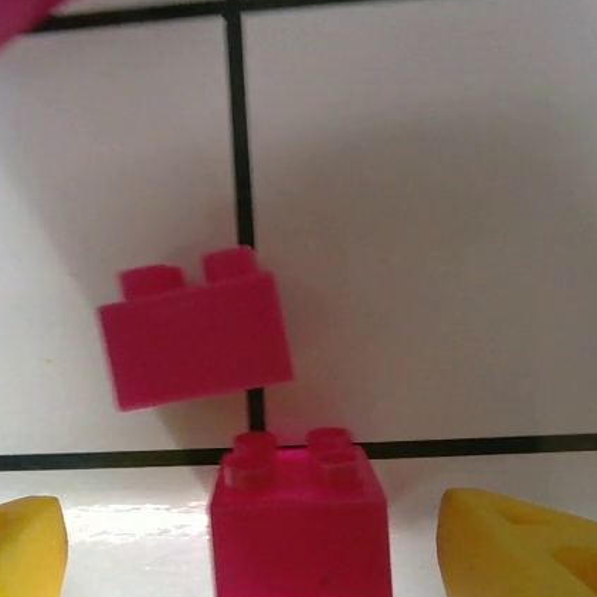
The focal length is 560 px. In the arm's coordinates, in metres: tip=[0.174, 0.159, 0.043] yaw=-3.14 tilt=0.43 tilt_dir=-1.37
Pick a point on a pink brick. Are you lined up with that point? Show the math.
Pink brick: at (301, 529)
Going straight down, the gripper lands at: (249, 519)
Offset right in the picture ≈ 0.008 m
Offset up in the picture ≈ -0.002 m
Picture right, in the arm's axes = (cos(yaw), sin(yaw)) = (cos(-3.14), sin(-3.14)) = (-1.000, -0.002)
Picture up, in the arm's axes = (-sin(yaw), cos(yaw)) = (0.002, -1.000)
Move = offset right * picture right + offset up * picture up = 0.008 * (-1.000, -0.002) + (-0.002) * (0.002, -1.000) = (-0.008, 0.002) m
New position = tip + move = (0.174, 0.159) + (-0.008, 0.002) = (0.166, 0.161) m
Length of the move = sqrt((-0.008)^2 + 0.002^2) = 0.008 m
Lined up (within 0.02 m)? 0.008 < 0.02, so yes
